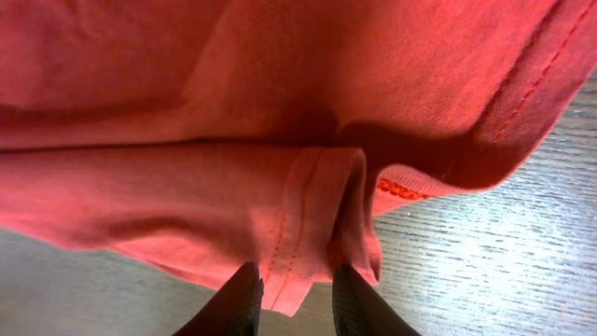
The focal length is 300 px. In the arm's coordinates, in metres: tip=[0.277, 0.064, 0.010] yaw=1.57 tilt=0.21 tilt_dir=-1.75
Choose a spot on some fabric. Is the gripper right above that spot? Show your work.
Fabric: at (225, 126)
Spot straight below the gripper: (298, 266)
Offset right in the image ≈ -0.026 m
Offset up in the image ≈ 0.043 m
Image right, in the arm's axes = (cos(yaw), sin(yaw)) = (cos(1.57), sin(1.57)) = (0.001, 1.000)
Image up, in the arm's axes = (-sin(yaw), cos(yaw)) = (-1.000, 0.001)
Move = offset right · image right + offset up · image up = -0.026 · (0.001, 1.000) + 0.043 · (-1.000, 0.001) = (-0.043, -0.026) m
Goal = tip + move = (0.277, 0.064) + (-0.043, -0.026) = (0.234, 0.038) m
Distance to move = √((-0.043)² + (-0.026)²) = 0.050 m
Lined up (within 0.02 m)? 0.050 ≥ 0.02, so no
